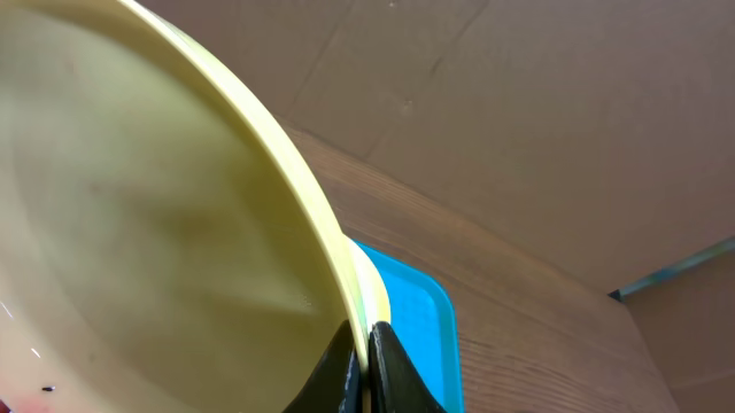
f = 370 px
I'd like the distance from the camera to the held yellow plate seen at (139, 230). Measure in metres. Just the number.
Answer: 0.137
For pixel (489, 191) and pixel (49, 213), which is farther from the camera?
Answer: pixel (489, 191)
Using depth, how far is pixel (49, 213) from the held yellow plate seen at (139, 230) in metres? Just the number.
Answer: 0.042
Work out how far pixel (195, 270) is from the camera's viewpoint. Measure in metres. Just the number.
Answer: 0.133
